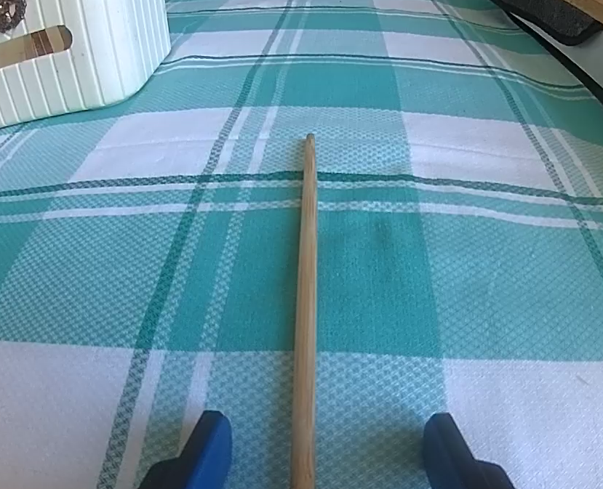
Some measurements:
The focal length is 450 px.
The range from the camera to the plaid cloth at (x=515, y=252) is 17 cm.
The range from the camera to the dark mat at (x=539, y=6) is 37 cm.
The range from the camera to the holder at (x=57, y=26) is 24 cm.
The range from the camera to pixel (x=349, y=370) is 13 cm.
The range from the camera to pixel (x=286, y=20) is 42 cm.
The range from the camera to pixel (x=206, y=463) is 9 cm.
